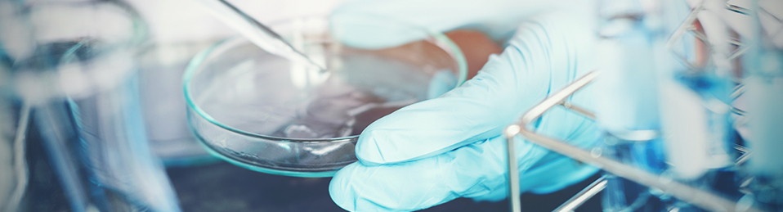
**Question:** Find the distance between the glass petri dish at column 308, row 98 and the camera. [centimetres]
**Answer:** 18.3

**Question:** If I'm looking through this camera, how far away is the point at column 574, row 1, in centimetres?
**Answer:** 20.2

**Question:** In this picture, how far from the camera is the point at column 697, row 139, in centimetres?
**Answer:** 9.7

